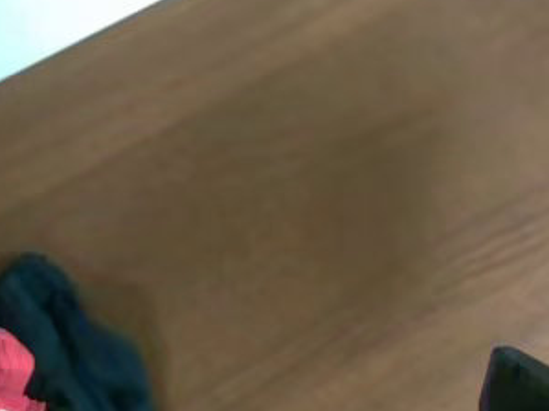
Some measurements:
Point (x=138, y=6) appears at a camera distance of 63.3 centimeters.
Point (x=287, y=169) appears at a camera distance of 55.7 centimeters.
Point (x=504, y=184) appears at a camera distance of 54.4 centimeters.
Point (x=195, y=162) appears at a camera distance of 56.5 centimeters.
